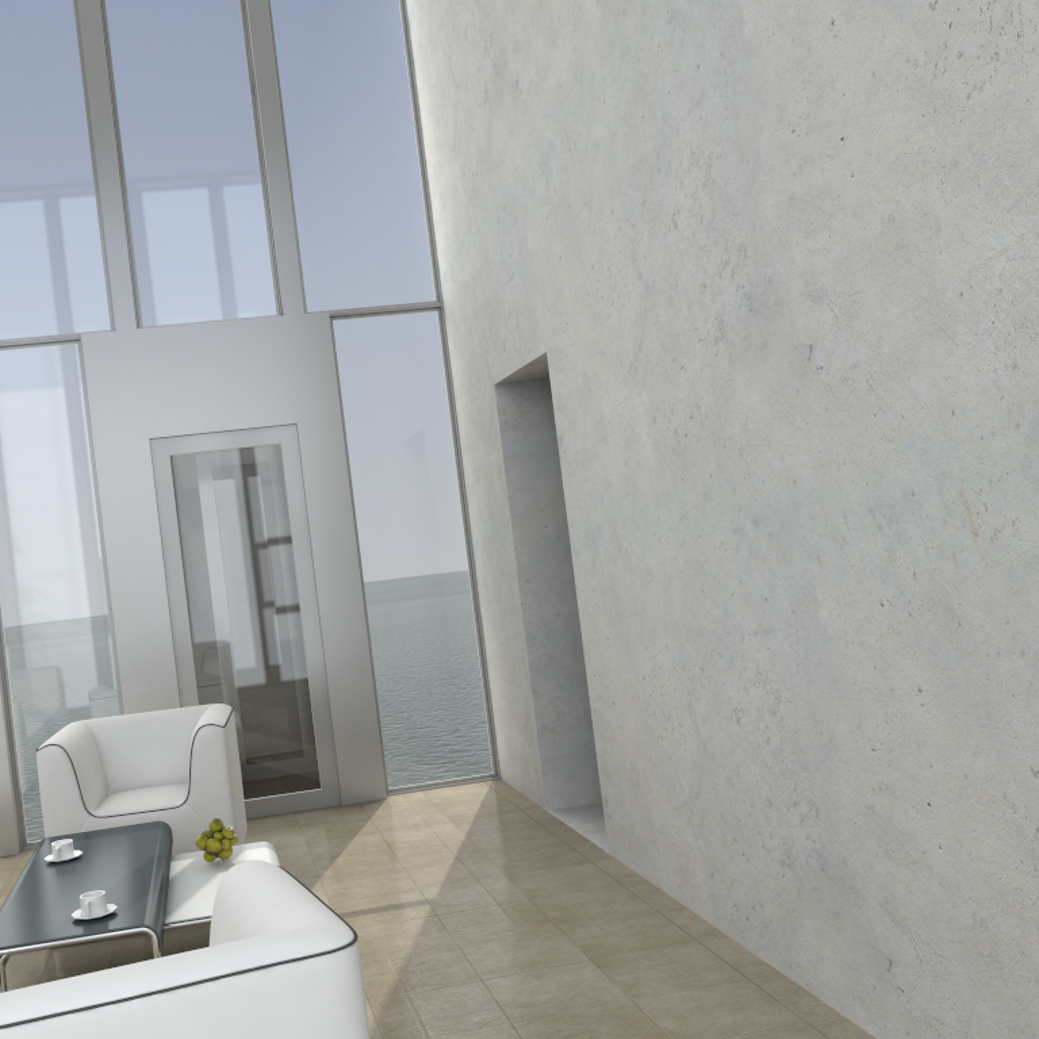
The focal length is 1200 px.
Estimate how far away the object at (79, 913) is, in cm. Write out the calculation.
Edge pixels: (71, 917), (117, 908)
Physical span ≈ 13.9 cm
Span in the image = √((117 − 71)² + (917 − 908)²) = 47 px
Depth = focal length × physical span / span in the image = 1200 × 13.9 / 47 = 354.9 cm
